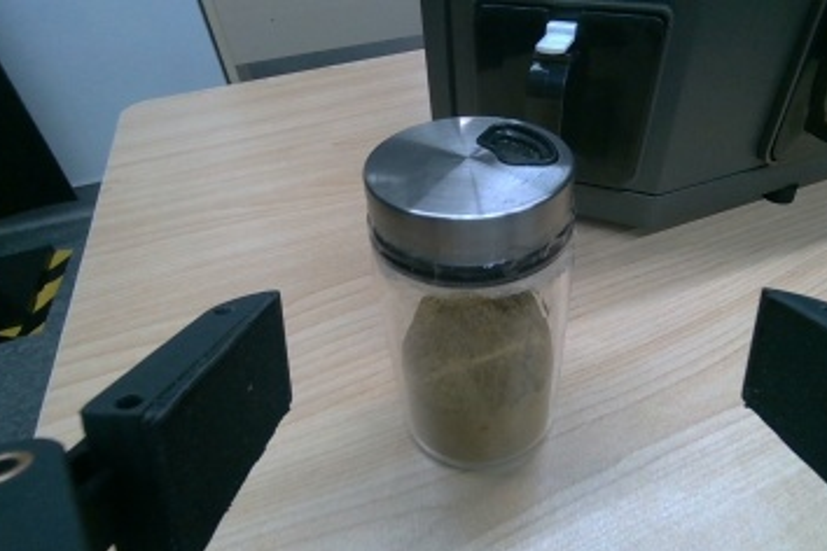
the jar seen at (x=468, y=290) tip-to-tip length = 9.9 cm
the jar seen at (x=468, y=290) aperture needed = 4.2 cm
